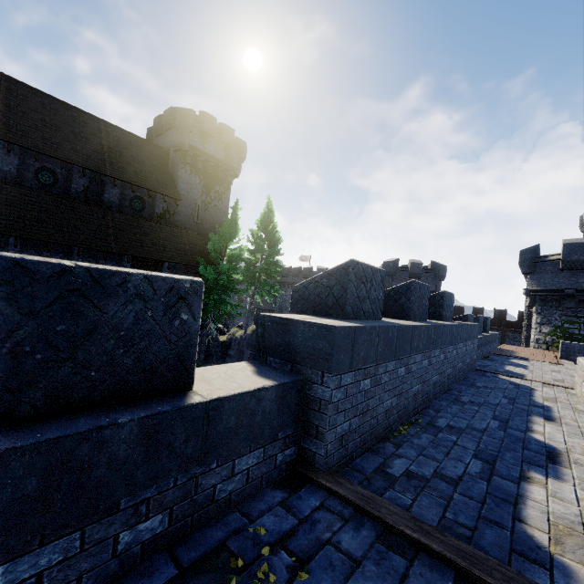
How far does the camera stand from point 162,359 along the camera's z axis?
7.72 ft

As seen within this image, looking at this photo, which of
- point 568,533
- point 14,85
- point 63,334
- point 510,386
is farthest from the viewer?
point 14,85

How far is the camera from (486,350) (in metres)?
15.3

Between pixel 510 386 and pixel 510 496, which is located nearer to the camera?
pixel 510 496

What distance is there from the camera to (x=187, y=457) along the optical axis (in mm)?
2264

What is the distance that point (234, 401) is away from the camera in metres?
2.59

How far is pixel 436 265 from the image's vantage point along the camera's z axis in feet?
110

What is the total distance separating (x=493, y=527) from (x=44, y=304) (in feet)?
13.5

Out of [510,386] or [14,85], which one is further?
[14,85]

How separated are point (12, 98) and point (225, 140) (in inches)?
627

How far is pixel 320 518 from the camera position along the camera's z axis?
265cm

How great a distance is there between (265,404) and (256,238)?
25551mm

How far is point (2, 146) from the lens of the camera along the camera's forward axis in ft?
59.9

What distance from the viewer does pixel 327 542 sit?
7.89ft

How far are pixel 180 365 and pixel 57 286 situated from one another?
41.7 inches

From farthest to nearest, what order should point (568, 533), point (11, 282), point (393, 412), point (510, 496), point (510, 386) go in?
1. point (510, 386)
2. point (393, 412)
3. point (510, 496)
4. point (568, 533)
5. point (11, 282)

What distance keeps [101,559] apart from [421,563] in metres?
2.29

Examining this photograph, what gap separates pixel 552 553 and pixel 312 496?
6.88 feet

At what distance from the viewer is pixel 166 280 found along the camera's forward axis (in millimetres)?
2336

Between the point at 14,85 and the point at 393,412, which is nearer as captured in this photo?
the point at 393,412

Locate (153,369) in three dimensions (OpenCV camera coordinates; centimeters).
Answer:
(-109, 61, 230)

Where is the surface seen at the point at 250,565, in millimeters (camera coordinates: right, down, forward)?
(-300, 1974, 2109)

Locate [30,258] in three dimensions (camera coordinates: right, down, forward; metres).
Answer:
(-1.55, -0.20, 1.73)
